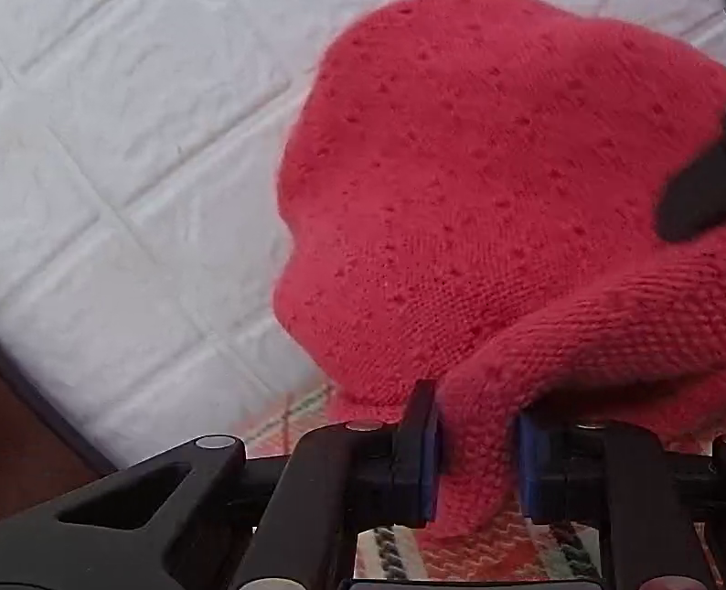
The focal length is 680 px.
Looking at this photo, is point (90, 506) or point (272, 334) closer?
point (90, 506)

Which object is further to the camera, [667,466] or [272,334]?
[272,334]

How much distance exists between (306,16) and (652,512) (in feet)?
0.773

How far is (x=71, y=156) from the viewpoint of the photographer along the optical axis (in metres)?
0.274

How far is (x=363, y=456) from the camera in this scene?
103 millimetres

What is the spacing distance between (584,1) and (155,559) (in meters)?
0.271

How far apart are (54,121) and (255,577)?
0.833 feet

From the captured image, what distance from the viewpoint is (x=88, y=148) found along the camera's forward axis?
273mm

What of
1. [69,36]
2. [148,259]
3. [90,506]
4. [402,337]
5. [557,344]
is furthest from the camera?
[148,259]

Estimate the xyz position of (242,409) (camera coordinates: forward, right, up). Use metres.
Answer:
(0.335, -0.061, -0.057)

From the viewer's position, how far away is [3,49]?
0.250 m

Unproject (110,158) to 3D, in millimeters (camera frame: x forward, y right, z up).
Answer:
(276, -110, 56)

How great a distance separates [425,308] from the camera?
0.576 ft

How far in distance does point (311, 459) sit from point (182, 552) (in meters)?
0.026

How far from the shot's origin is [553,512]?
98 millimetres

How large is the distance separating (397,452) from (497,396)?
0.96 inches

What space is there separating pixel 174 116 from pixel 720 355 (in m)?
0.229

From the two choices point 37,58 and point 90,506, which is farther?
point 37,58

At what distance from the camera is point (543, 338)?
119mm

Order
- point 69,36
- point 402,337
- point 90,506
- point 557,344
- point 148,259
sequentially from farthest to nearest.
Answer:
point 148,259 → point 69,36 → point 402,337 → point 557,344 → point 90,506

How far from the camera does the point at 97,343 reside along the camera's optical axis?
1.032 feet

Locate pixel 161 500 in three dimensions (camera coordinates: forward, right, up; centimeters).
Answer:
(9.0, -2.9, -2.9)

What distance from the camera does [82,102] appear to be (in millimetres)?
265
